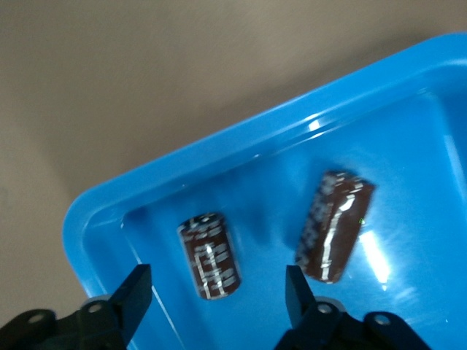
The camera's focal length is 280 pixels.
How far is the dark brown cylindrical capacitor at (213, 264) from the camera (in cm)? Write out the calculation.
Physical size ≈ 5.0 cm
Edge pixels: (198, 215), (224, 296)
Size in the image = √((224 - 198)² + (296 - 215)²) = 85 px
Distance from the camera = focal length × physical size / size in the image = 280 × 5.0 / 85 = 16.5 cm
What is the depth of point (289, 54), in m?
0.168
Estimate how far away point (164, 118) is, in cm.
18.2
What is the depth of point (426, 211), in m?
0.173
